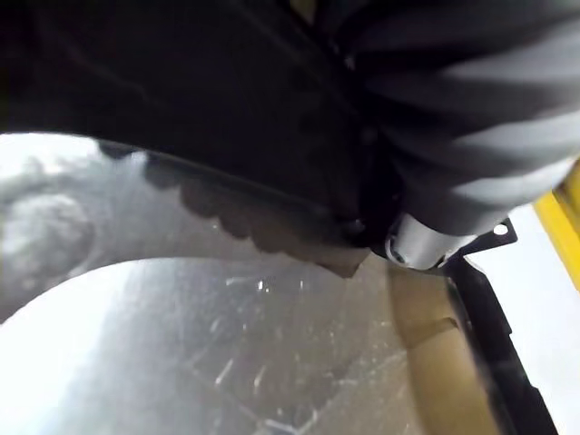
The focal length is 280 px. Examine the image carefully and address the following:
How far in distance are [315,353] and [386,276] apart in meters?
0.05

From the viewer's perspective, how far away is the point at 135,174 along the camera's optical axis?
0.08 metres

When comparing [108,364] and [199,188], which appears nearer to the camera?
[108,364]

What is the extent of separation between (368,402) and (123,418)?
8.0 centimetres

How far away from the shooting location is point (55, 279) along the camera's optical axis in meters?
0.07

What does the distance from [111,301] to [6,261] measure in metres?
0.02

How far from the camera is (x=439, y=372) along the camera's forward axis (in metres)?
0.13

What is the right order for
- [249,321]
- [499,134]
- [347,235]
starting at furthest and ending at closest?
[347,235] → [249,321] → [499,134]

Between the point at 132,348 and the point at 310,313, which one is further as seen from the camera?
the point at 310,313

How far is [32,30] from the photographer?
6.5 cm

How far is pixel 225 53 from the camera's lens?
77 mm

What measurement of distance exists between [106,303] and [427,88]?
3.51 inches

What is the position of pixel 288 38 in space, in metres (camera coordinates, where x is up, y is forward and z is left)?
(0.047, 0.078, 0.000)

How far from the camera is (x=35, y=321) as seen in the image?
0.06m

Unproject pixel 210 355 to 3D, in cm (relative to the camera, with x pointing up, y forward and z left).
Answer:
(-3.8, 7.7, 2.2)

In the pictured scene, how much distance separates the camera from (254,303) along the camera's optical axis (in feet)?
0.29

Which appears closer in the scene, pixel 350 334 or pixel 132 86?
pixel 132 86

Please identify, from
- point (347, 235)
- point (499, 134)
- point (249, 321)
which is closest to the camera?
point (499, 134)

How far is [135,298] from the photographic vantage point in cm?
7.2

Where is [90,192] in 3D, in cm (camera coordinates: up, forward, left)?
(0.6, 7.5, 5.1)

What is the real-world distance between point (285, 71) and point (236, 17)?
0.02 metres

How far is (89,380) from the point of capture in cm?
6.2
